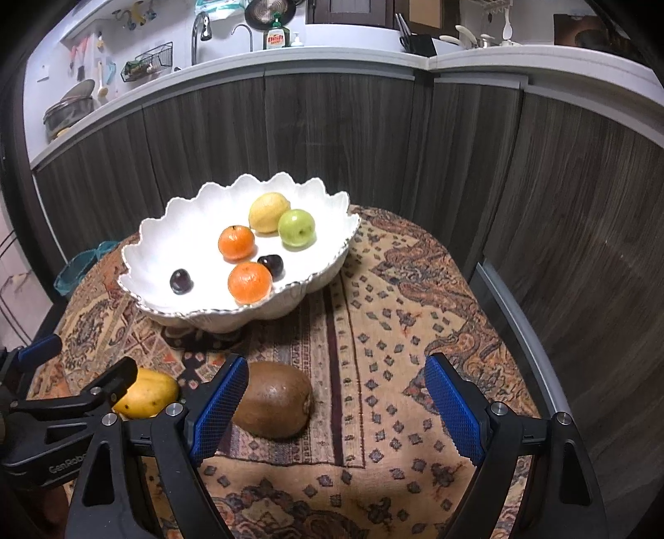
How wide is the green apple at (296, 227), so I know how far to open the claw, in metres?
Something like 0.046 metres.

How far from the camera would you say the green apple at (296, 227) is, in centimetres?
About 30.0 centimetres.

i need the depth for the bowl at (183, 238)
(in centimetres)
The camera is 31.3 centimetres from the bowl at (183, 238).

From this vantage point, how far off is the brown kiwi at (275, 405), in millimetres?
143 millimetres from the camera.

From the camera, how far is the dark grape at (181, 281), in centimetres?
It's about 25.0 centimetres away.

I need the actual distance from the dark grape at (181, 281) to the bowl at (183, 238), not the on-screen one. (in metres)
About 0.098 metres.

